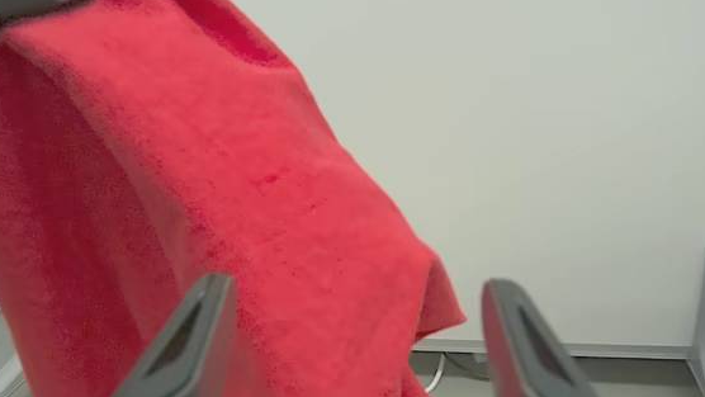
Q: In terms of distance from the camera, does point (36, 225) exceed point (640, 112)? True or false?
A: false
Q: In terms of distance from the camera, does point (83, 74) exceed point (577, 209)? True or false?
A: false
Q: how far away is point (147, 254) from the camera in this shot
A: It's 15.0 centimetres away.
